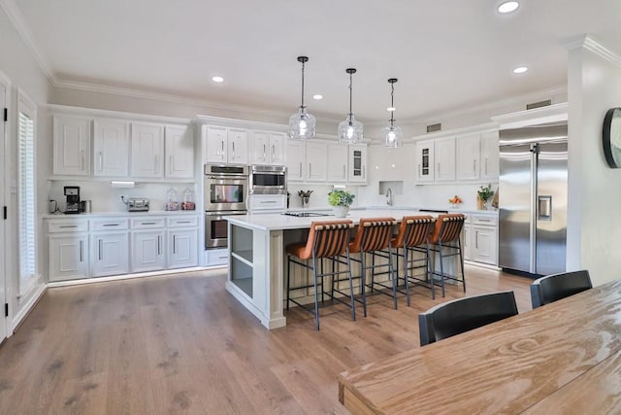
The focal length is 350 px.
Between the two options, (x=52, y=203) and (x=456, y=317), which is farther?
(x=52, y=203)

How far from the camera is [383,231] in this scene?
3463 mm

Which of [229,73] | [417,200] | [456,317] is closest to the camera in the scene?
[456,317]

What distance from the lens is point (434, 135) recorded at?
6395mm

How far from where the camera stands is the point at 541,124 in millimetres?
4578

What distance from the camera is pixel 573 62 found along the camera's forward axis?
11.0ft

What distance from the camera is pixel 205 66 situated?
4102 mm

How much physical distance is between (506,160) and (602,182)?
58.5 inches

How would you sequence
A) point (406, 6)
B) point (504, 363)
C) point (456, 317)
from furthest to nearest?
point (406, 6) > point (456, 317) > point (504, 363)

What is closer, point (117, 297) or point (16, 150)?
point (16, 150)

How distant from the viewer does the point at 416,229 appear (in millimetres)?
3740

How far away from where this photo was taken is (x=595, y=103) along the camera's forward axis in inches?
135

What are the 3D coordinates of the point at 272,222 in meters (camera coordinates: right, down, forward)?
(-0.37, 0.14, 3.37)

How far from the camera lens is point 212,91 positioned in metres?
5.11

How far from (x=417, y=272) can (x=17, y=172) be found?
4.45 meters

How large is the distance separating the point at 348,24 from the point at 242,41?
1.07 metres

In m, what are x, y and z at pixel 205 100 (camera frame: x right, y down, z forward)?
(-1.69, -1.72, 5.57)

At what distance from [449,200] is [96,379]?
19.4ft

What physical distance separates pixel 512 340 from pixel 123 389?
215 cm

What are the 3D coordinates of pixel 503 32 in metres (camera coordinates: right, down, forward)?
(1.78, -1.61, 3.20)

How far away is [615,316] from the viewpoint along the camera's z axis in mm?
1215

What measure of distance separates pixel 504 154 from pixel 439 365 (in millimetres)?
4999

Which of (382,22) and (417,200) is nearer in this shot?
(382,22)
